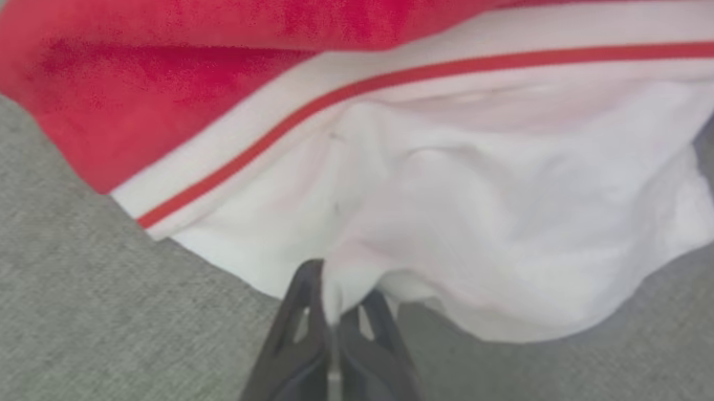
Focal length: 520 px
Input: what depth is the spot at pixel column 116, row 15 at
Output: 11.1 centimetres
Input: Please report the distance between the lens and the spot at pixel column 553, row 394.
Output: 12.7 centimetres
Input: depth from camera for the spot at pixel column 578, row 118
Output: 11.9 centimetres
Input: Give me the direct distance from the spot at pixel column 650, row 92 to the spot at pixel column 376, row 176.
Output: 6.6 centimetres
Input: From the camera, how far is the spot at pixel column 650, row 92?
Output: 12.0 centimetres
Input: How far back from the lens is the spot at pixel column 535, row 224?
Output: 11.5 centimetres
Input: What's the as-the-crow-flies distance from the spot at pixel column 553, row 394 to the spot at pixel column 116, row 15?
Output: 13.6 centimetres
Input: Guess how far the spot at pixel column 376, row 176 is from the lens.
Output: 12.5 centimetres
